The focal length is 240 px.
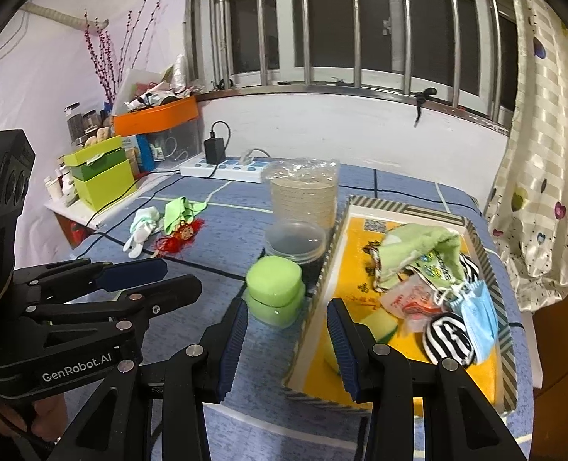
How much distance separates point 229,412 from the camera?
15.5 cm

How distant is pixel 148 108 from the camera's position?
0.562 metres

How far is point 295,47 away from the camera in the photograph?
1.939 ft

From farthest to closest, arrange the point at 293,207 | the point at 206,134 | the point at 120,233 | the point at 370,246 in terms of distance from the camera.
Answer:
the point at 206,134
the point at 120,233
the point at 370,246
the point at 293,207

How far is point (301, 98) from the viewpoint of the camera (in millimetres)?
616

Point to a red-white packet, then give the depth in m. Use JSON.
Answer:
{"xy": [410, 299], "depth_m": 0.207}

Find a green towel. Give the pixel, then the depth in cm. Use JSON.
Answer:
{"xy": [413, 249], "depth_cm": 21.6}

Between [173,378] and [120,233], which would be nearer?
[173,378]

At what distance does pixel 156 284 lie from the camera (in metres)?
0.118

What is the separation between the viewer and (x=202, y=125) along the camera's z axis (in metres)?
0.778

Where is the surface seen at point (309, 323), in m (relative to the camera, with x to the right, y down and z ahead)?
(0.024, 0.089, 0.214)

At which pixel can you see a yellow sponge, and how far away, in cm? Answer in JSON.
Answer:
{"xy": [378, 322], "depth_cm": 17.6}

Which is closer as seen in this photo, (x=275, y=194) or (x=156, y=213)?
(x=275, y=194)

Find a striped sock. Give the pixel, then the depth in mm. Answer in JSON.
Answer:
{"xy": [447, 337], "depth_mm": 157}

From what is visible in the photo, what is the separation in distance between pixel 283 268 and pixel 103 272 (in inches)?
6.19

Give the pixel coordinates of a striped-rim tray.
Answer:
(505, 322)

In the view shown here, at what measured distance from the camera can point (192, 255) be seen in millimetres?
333

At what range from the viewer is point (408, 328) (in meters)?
0.181

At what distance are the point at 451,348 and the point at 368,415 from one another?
3.68 inches

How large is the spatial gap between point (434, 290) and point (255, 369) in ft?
0.655

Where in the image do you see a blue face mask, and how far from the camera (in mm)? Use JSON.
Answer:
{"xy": [477, 322], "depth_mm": 159}

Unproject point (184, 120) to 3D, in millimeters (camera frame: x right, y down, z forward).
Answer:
(-314, -354, 649)

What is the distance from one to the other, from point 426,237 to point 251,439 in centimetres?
25.4
